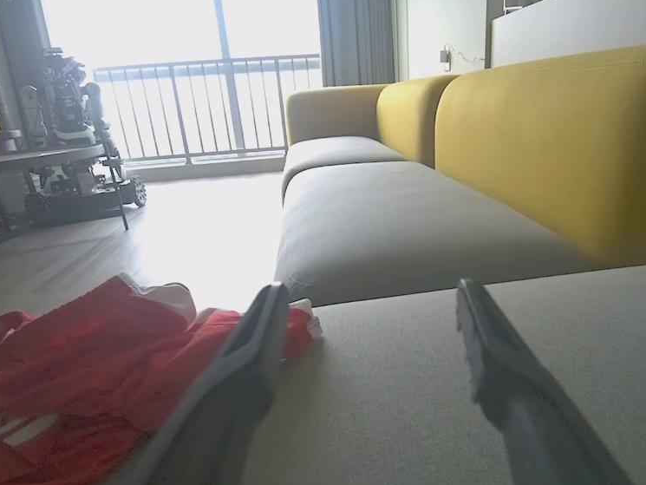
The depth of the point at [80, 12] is 3.15 meters.
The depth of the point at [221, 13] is 3.23 meters.
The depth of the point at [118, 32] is 3.23 meters.
